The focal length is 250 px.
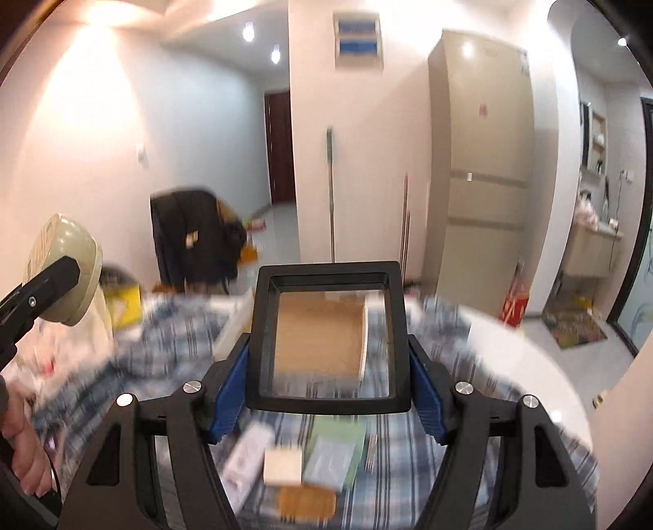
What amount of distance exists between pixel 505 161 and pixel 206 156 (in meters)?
2.816

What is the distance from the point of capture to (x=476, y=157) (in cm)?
98.1

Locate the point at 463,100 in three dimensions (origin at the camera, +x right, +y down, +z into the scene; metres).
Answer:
(0.666, -0.828, 0.858)

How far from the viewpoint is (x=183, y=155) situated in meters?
2.028

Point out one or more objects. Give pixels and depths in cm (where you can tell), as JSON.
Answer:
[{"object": "green packet", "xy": [330, 427], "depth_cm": 28.7}, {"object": "black-framed clear square box", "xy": [328, 338]}, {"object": "cream block", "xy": [283, 465], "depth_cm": 22.6}, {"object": "fridge", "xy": [482, 162], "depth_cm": 98.5}, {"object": "plaid cloth", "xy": [408, 448], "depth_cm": 25.4}, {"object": "white tube", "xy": [244, 456], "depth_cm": 23.4}]

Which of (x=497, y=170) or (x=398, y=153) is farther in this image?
(x=398, y=153)

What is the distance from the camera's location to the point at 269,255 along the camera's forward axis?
2.566 meters

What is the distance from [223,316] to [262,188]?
3966 mm

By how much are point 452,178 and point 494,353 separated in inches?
38.40

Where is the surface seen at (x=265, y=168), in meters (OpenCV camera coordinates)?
(-1.063, -1.840, 4.095)

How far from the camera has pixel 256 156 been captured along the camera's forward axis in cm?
369.2

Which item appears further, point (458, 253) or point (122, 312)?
point (458, 253)

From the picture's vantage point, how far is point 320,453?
238mm

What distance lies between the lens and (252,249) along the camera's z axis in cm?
239.0

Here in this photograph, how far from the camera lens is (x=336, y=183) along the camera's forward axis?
1.641 meters

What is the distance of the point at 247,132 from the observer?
10.706ft

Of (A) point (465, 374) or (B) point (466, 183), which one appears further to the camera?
(B) point (466, 183)

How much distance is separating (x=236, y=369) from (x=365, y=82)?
1778 millimetres
